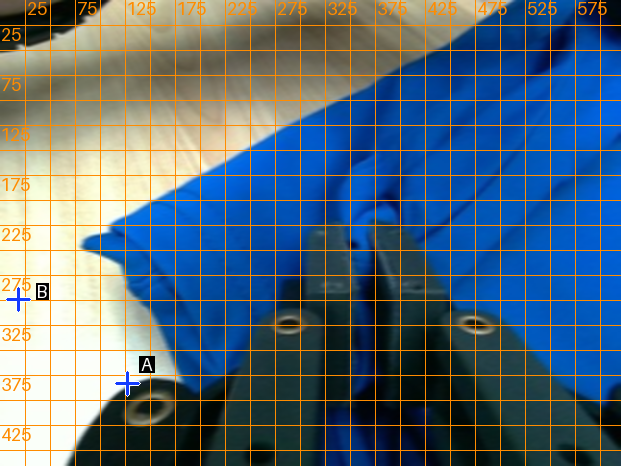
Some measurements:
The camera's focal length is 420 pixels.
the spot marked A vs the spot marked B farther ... The spot marked B
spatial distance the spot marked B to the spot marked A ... 52 millimetres
